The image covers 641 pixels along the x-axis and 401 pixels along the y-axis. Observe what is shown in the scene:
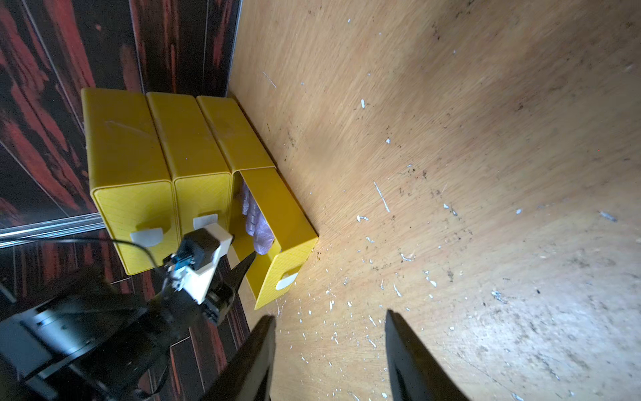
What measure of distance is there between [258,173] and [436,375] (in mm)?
326

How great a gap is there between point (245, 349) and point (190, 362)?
2.721ft

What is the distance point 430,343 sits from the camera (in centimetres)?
20.8

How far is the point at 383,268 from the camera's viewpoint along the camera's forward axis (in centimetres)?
23.7

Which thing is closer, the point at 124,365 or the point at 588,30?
the point at 588,30

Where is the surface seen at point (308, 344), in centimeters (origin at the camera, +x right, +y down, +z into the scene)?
(-2.9, 24.7, 40.8)

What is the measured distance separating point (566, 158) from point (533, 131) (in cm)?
2.1

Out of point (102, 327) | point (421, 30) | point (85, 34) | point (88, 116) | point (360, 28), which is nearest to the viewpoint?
point (421, 30)

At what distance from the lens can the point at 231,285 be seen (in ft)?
1.058

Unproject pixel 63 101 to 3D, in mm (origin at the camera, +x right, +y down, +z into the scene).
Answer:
(-477, -166, 409)

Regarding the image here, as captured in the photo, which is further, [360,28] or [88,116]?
[88,116]

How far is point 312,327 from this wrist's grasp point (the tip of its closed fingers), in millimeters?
330

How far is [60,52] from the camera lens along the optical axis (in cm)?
35.4

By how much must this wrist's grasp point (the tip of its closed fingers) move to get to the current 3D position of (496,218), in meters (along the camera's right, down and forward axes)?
(0.115, -0.038, 0.056)

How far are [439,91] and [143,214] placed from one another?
359 millimetres

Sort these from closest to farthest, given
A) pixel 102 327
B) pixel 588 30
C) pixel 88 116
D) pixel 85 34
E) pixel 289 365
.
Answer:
pixel 588 30, pixel 102 327, pixel 88 116, pixel 85 34, pixel 289 365

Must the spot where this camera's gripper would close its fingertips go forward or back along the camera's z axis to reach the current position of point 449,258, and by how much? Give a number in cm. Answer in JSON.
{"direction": "forward", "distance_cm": 8.5}

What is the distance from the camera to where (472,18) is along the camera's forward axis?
0.142 meters

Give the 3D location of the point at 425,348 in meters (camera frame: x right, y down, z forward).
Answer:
(0.032, 0.045, 0.072)

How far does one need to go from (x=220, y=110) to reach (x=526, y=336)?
0.482 meters

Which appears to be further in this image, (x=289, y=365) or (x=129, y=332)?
(x=289, y=365)

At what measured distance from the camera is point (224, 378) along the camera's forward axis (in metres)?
0.066

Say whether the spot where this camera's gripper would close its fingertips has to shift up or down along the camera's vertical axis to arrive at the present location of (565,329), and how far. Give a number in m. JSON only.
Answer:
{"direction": "down", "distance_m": 0.022}

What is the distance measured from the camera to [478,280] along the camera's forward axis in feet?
0.546

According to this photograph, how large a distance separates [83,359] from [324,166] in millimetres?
307

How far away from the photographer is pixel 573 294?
129 millimetres

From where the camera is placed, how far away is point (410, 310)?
0.220 metres
